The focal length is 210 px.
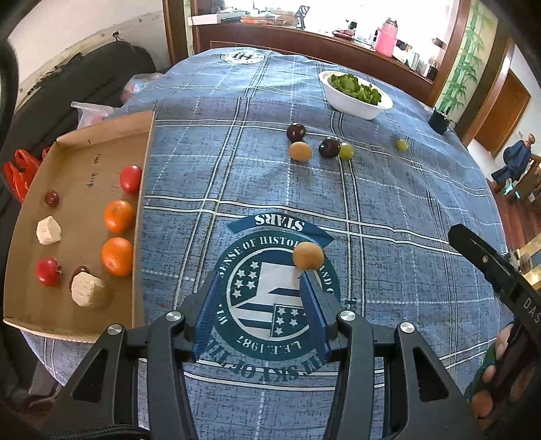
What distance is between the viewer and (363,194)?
0.23m

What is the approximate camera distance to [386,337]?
6.4cm

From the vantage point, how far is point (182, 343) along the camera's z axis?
6.5cm

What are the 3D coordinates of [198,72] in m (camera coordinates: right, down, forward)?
(-0.152, -0.369, 0.402)

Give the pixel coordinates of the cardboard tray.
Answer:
(81, 166)

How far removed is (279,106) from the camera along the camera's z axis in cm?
30.3

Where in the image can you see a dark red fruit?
(79, 271)

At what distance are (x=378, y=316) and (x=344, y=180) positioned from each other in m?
0.17

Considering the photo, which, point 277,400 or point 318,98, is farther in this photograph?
point 318,98

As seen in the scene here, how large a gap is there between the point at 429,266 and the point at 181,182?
31.9 centimetres

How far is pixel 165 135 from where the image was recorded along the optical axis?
0.27m

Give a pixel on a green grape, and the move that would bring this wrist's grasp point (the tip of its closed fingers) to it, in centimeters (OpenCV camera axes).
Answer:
(347,151), offset (11.7, -13.0, 12.3)

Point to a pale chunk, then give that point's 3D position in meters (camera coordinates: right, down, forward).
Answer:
(89, 290), at (-0.144, 0.058, 0.124)

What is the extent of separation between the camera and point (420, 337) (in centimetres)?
5.4

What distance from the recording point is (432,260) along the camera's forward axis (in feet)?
0.63

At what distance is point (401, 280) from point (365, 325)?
0.522 feet

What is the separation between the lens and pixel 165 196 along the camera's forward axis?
21.8 centimetres

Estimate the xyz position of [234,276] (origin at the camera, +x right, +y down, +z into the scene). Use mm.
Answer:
(-23, 48, 179)

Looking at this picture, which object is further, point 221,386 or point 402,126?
point 402,126

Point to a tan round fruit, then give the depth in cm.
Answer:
[308, 256], 17.3 cm

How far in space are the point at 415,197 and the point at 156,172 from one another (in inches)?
14.13

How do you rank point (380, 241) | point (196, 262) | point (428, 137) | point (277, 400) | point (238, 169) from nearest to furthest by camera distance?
point (277, 400) → point (196, 262) → point (380, 241) → point (238, 169) → point (428, 137)
